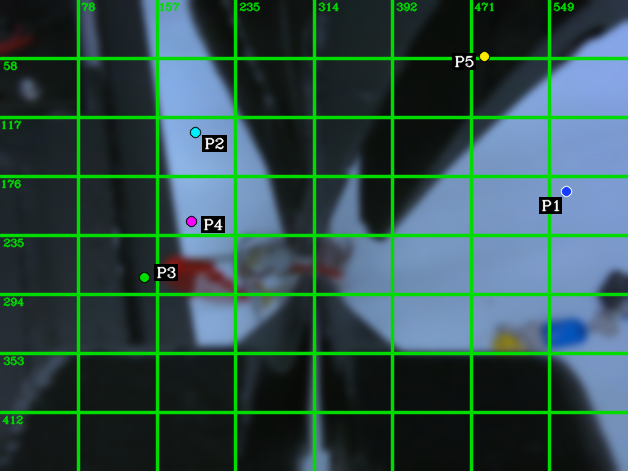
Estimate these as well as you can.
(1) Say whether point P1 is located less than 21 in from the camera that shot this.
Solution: Yes
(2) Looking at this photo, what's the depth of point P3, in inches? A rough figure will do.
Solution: 11 in
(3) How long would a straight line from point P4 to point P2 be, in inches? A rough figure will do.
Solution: 3 in
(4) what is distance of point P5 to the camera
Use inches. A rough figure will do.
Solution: 3 in
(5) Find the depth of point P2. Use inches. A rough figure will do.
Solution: 13 in
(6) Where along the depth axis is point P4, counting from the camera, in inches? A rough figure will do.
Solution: 12 in
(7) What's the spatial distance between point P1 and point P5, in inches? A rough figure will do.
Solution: 16 in
